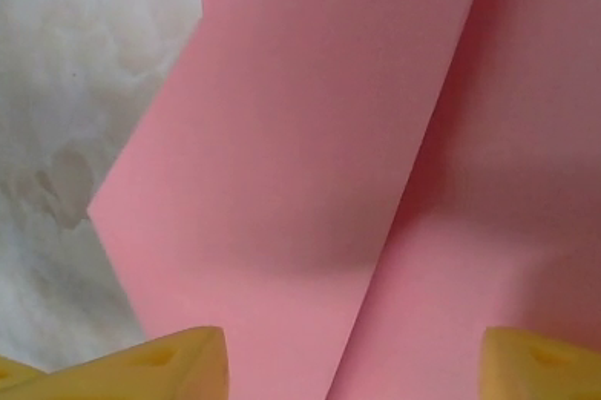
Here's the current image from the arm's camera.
In its own frame, the gripper should go toward the pink paper sheet located at column 551, row 216 by 3.0cm right and 2.1cm up.
The fingertips would draw even with the pink paper sheet located at column 551, row 216 after a forward move of 0.7cm.
